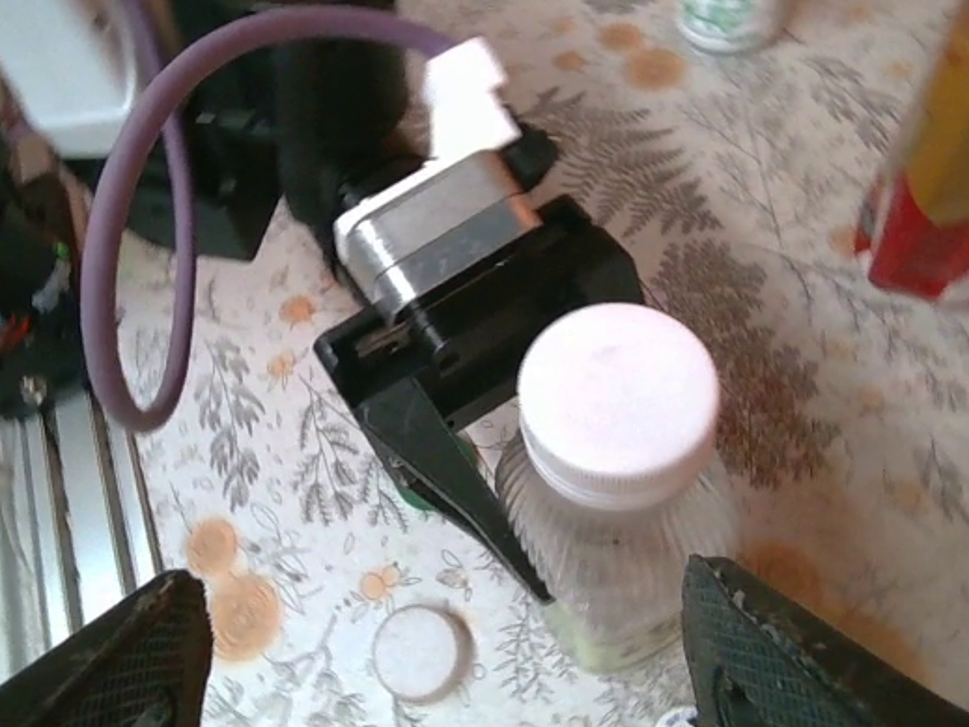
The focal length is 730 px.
Input: How far should the hand move laterally to line up with the white cap at (617, 380) (cm)?
Output: Right: 3.4 cm
Input: From this vantage point, how far off is the white cap at (617, 380) (cm)?
Output: 14.1 cm
Input: vertical offset, wrist-cam image, gripper line to the white cap at (617, 380)
I need it in cm.
Output: Up: 0.4 cm
